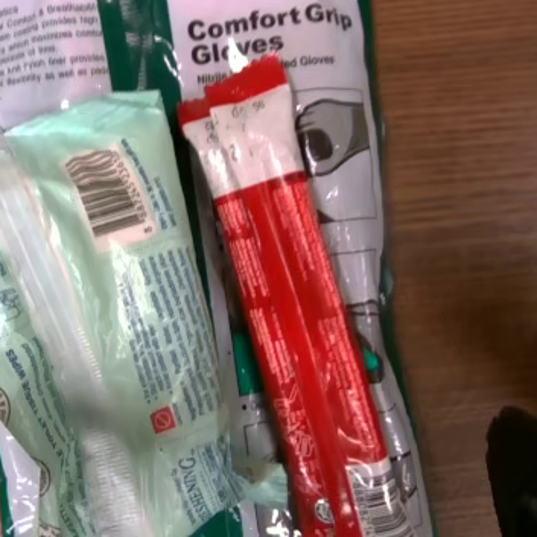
### Counting items across the picture from one side, which side, right or left, should you count from for the package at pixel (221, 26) to be counted before the green packet at pixel (25, 250)?
right

### In the camera view, does sliding the package away from the green packet at pixel (25, 250) mean moving it left or right?
right

### Should the camera pan left to bring the barcode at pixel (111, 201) to the centre of the shot?
yes

### To centre the barcode in the next shot, should the wrist yaw left or right?
left

